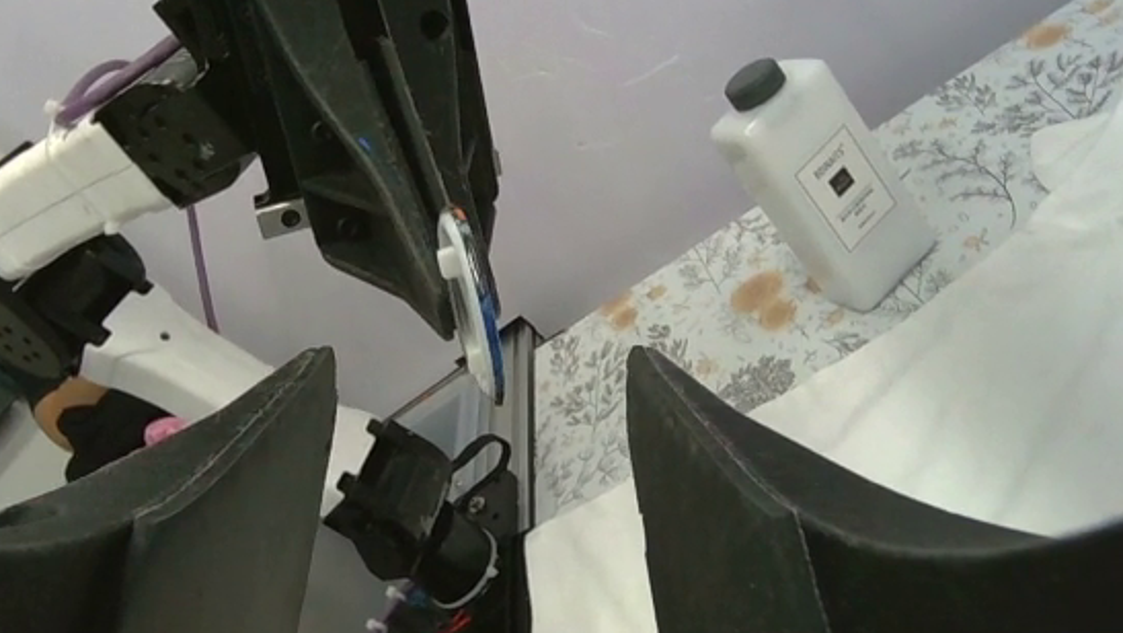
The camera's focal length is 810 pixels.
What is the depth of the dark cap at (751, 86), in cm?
45.9
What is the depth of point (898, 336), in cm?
50.4
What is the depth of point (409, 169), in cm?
19.8
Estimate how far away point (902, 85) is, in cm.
73.6
